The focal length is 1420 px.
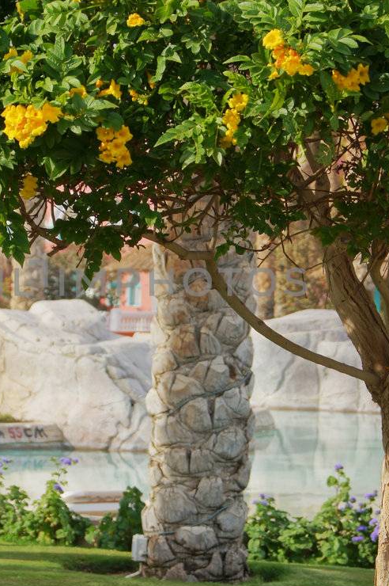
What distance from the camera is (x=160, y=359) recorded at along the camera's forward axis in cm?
1053

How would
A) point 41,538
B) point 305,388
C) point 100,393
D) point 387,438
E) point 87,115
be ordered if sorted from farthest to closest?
point 305,388
point 100,393
point 41,538
point 387,438
point 87,115

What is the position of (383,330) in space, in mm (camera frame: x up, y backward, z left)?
(-118, -4526, -594)

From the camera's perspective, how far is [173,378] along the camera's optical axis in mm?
10482

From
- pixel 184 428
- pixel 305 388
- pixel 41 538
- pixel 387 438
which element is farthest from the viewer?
pixel 305 388

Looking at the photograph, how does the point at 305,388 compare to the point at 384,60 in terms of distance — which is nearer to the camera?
the point at 384,60

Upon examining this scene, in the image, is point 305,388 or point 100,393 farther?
point 305,388

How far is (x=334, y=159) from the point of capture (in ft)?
12.0

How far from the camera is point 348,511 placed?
12.5 meters

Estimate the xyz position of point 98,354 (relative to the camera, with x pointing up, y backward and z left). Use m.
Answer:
(-1.04, -24.19, 1.64)

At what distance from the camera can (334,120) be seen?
310 centimetres

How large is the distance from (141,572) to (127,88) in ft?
25.5

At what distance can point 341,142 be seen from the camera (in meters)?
3.91

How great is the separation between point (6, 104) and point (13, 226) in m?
0.31

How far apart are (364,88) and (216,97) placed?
0.33 metres

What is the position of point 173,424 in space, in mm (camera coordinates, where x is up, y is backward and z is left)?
(-973, -10524, 156)

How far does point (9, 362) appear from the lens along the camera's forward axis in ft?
81.5

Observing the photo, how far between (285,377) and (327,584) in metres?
19.2

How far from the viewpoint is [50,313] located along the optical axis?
25905 mm

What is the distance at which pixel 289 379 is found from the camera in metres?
30.0

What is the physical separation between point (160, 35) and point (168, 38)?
3 centimetres

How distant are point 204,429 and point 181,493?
0.50 meters

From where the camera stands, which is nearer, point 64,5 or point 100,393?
point 64,5
